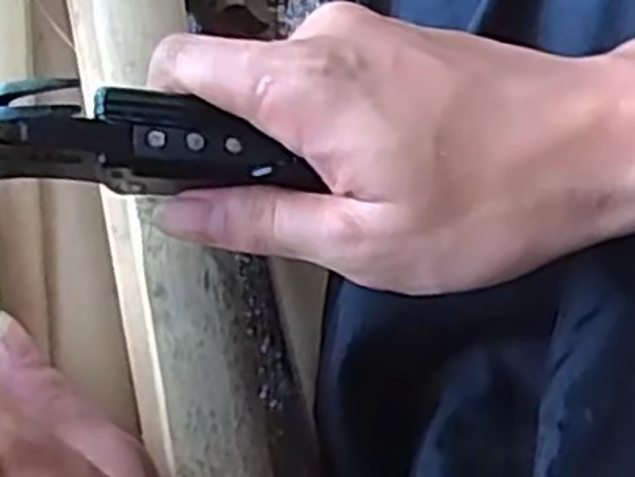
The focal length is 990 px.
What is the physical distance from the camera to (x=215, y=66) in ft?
0.871

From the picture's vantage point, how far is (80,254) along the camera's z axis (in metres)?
0.330

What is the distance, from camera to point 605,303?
310mm

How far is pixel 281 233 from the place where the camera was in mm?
273

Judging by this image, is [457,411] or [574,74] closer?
[574,74]

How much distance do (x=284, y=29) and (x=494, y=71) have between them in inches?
8.90

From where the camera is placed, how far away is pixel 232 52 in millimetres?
267

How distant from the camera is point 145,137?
26.0cm

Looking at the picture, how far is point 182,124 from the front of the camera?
26.5 centimetres

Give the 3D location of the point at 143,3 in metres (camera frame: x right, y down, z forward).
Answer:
(-0.061, -0.082, 0.343)

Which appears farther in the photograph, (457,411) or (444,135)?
(457,411)

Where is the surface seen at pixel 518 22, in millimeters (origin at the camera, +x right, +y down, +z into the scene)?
(71, -76, 351)

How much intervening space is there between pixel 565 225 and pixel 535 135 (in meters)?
0.025

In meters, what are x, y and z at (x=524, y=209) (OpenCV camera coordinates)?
(0.053, -0.007, 0.257)

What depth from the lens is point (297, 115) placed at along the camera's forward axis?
25.9cm

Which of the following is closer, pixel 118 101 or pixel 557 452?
pixel 118 101

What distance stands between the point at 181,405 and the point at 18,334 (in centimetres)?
5.4

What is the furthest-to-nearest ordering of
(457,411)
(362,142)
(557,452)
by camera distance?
(457,411), (557,452), (362,142)

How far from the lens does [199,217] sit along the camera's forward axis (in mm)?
278

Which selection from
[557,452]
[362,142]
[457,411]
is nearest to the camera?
[362,142]

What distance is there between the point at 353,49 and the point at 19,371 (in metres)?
0.134

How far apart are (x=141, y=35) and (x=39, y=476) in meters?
0.158

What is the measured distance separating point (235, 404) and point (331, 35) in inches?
4.54
